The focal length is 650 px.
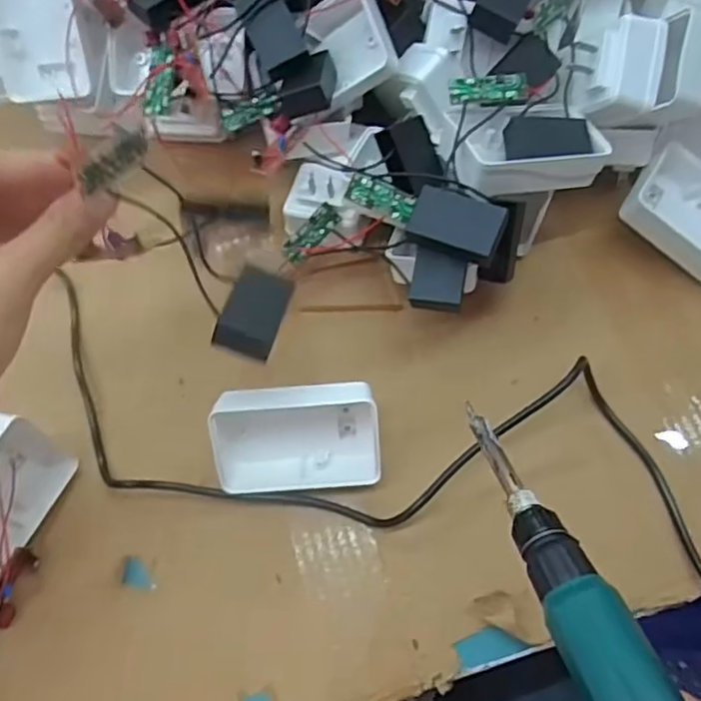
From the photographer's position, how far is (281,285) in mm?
347

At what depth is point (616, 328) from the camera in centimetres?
41.1

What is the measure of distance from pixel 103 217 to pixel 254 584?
0.695 ft

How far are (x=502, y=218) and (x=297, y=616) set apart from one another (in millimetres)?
240

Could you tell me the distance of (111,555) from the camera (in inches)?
14.47

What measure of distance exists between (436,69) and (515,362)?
0.616 feet

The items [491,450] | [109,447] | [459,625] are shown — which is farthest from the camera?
[109,447]

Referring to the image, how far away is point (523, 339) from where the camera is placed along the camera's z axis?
41.1 centimetres

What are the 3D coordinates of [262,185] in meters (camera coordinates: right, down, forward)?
(-0.058, -0.109, 0.431)

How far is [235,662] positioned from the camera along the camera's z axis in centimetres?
34.6

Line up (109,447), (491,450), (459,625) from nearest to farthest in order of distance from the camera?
(491,450) < (459,625) < (109,447)

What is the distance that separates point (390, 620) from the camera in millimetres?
348

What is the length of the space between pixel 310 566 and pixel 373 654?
56 millimetres

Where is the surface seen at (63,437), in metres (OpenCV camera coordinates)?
(-0.172, 0.052, 0.390)

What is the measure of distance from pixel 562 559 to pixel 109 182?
0.23m

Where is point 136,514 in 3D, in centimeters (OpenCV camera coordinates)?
(-12.4, 9.5, 37.7)

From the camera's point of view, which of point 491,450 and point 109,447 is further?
point 109,447

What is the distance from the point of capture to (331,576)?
1.180 ft

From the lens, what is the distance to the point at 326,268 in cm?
44.2

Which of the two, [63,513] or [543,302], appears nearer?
[63,513]

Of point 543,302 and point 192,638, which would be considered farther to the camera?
point 543,302

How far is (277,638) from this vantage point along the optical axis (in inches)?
13.80

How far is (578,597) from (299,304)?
0.26m
